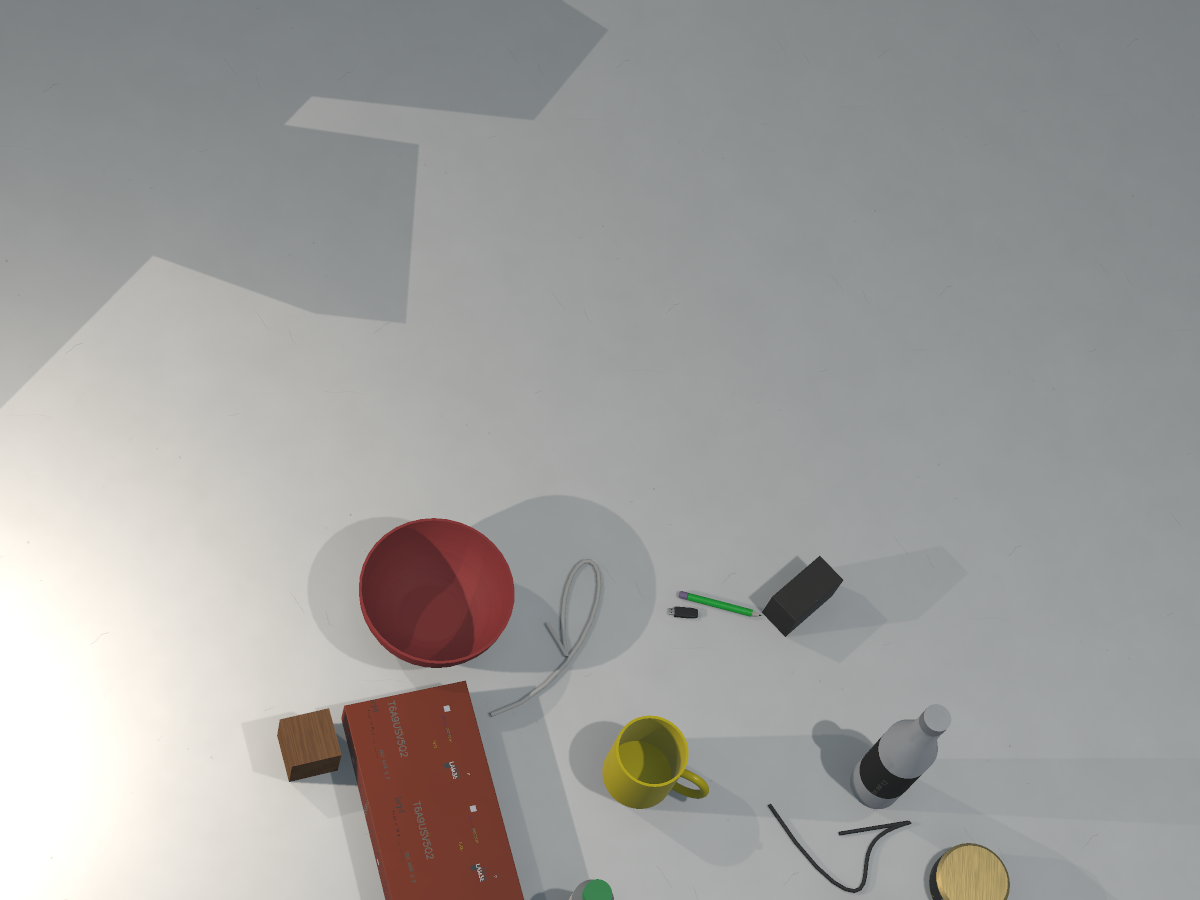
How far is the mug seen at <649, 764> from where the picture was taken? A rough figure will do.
The depth is 2.6 m.
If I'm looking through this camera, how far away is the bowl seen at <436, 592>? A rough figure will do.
About 2.6 m from the camera.
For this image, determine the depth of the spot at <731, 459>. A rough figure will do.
It's roughly 2.8 m from the lens.
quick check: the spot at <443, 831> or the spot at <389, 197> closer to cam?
the spot at <443, 831>
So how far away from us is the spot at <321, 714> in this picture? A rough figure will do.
2.5 m or so.
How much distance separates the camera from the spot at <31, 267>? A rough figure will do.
Looks like 2.7 m.
